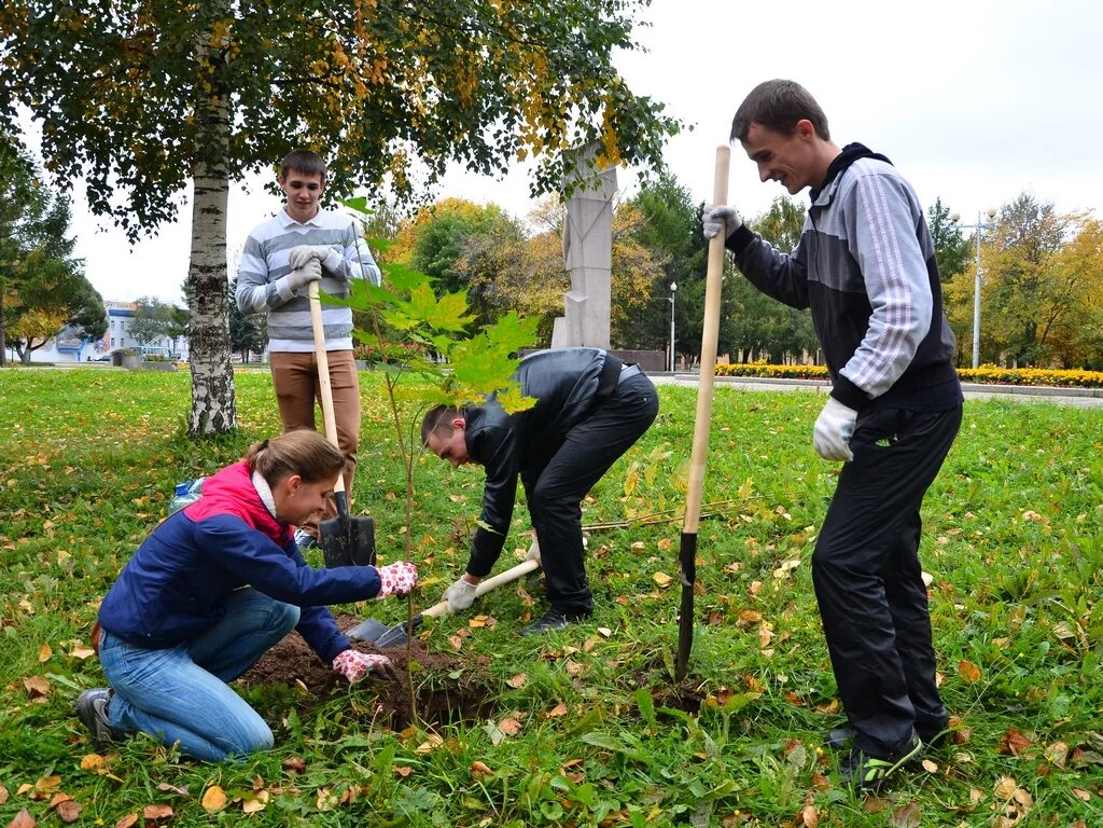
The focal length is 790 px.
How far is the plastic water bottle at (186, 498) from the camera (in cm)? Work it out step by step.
Endpoints: (204, 477), (169, 515)
True size ≈ 21.9 cm
Size in pixels = √((204 − 169)² + (515 − 477)²) = 52 px
Distance = focal length × true size ÷ size in pixels = 790 × 21.9 ÷ 52 = 332.7 cm
